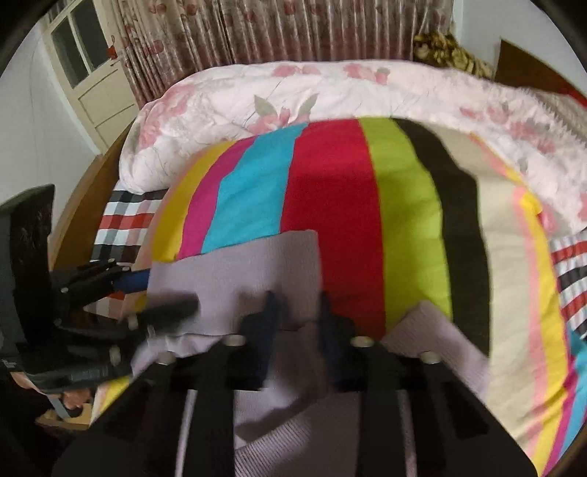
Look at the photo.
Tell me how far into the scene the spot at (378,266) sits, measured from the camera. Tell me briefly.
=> The estimated depth of the spot at (378,266) from the camera is 0.127 m.
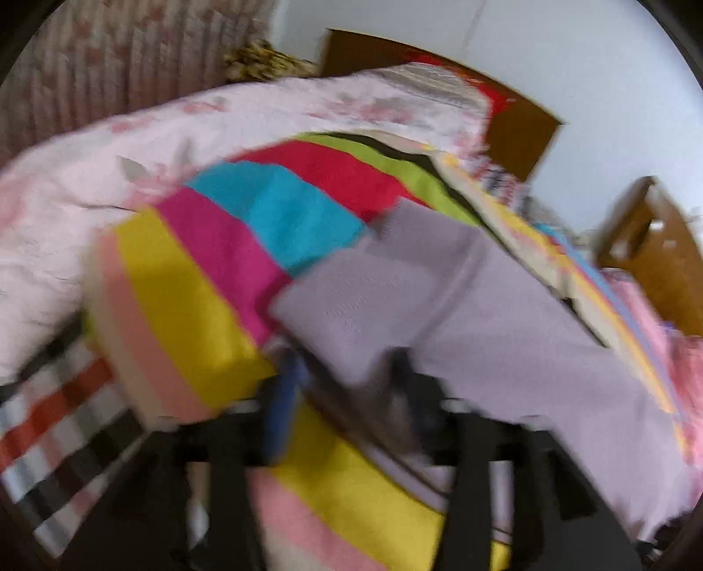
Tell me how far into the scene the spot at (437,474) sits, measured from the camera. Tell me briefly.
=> The estimated depth of the spot at (437,474) from the camera is 0.099 m.
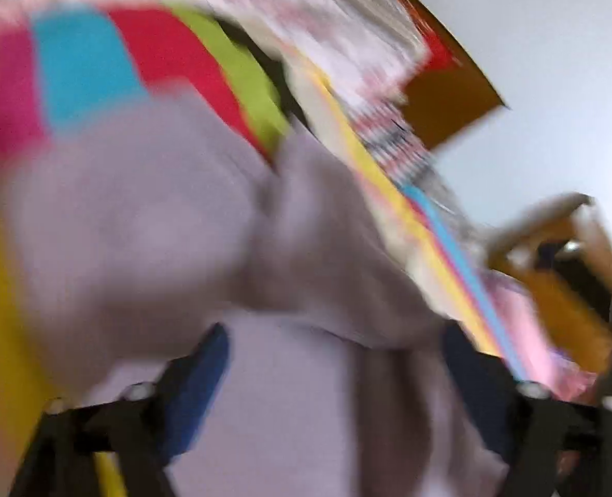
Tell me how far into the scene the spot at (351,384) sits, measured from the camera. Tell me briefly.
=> The estimated depth of the spot at (351,384) from the camera is 0.182 m.
